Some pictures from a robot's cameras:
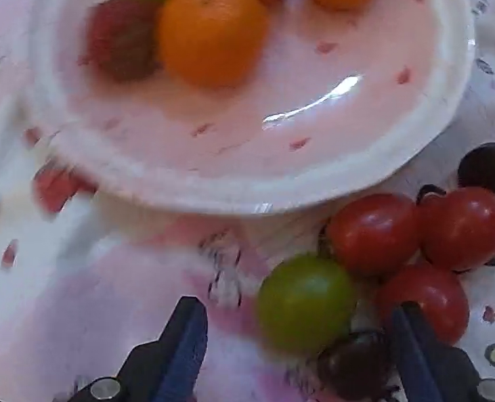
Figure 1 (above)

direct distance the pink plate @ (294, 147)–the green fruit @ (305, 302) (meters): 0.061
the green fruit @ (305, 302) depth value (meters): 0.124
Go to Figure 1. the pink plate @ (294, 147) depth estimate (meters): 0.157
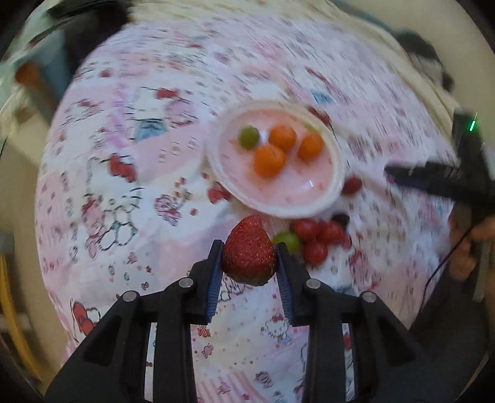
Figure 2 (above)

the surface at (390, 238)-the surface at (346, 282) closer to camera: surface at (346, 282)
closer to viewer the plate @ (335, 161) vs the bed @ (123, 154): bed
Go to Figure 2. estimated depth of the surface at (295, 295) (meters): 0.072
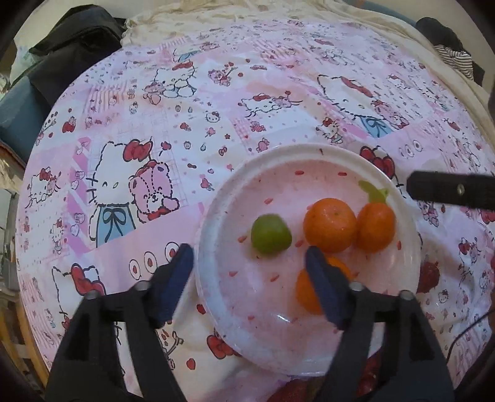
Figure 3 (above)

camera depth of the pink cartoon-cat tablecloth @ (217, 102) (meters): 0.223
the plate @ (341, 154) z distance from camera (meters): 0.169
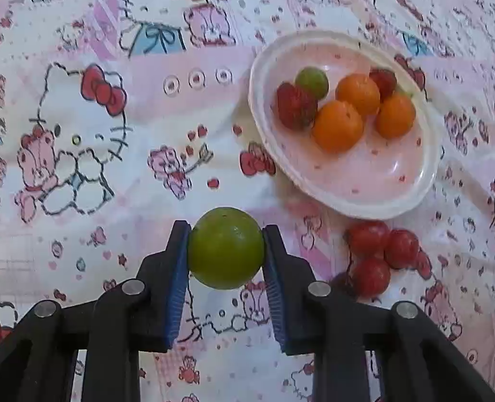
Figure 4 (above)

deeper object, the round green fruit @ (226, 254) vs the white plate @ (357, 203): white plate
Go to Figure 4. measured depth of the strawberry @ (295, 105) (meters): 0.228
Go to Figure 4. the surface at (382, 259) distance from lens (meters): 0.217
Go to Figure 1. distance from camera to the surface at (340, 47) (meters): 0.175
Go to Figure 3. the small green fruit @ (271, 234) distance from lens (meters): 0.137
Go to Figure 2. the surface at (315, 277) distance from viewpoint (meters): 0.201
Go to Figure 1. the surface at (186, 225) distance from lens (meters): 0.147
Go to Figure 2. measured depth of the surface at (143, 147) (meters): 0.228
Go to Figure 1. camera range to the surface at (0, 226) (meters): 0.146
